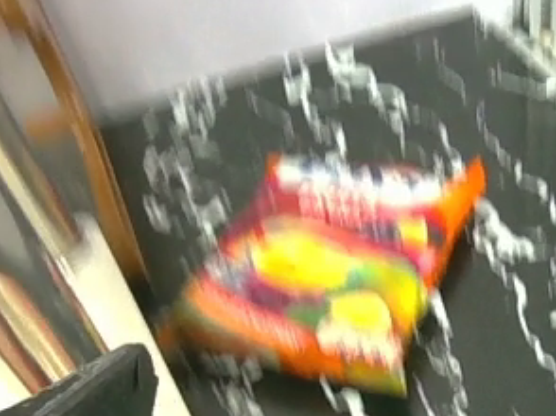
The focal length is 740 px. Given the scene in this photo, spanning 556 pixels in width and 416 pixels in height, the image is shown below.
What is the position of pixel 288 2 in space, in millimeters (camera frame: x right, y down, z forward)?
(9, -154, 574)

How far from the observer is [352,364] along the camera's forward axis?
329 millimetres

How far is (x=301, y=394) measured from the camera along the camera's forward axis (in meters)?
0.349

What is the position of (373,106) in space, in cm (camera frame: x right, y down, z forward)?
(6.7, -7.0, 51.7)

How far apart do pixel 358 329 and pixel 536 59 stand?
291mm

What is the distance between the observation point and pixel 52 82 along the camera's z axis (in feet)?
1.526

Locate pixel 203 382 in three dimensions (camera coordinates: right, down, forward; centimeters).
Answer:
(-3.7, 8.7, 36.7)

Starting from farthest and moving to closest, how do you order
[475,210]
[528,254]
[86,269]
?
[475,210], [528,254], [86,269]

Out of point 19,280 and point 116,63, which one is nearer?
point 19,280

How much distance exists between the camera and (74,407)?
11.2 cm

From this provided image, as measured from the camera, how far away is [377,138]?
1.600ft

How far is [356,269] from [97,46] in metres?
0.294

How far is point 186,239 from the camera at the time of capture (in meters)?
0.452

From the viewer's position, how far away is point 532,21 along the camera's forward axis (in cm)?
58.7

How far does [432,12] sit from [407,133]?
0.166 m

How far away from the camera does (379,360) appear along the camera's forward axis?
12.73 inches

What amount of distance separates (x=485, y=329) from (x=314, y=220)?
0.341 feet

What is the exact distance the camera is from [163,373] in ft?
0.959

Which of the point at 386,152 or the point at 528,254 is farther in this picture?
the point at 386,152

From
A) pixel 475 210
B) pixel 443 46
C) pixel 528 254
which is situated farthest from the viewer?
pixel 443 46

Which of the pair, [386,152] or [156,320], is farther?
[386,152]

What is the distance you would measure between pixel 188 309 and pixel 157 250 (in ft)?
0.281

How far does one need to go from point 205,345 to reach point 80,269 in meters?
0.070
